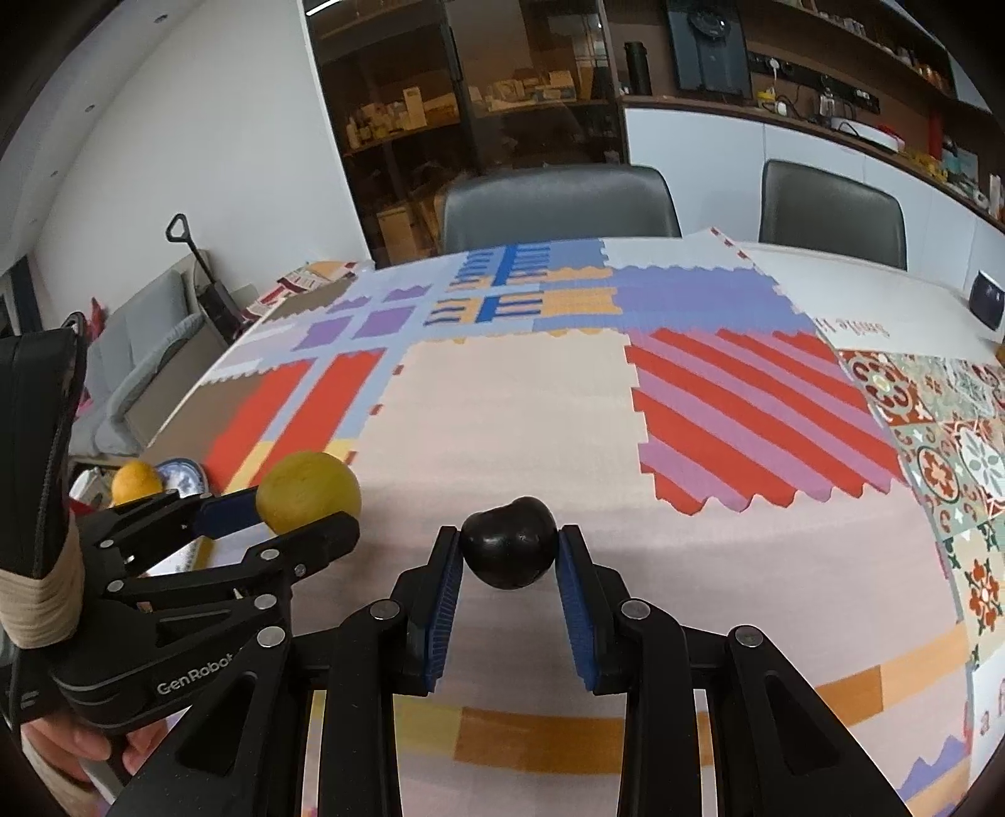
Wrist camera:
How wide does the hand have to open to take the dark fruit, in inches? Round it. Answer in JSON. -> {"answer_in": 1}
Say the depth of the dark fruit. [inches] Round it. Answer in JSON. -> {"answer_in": 4}
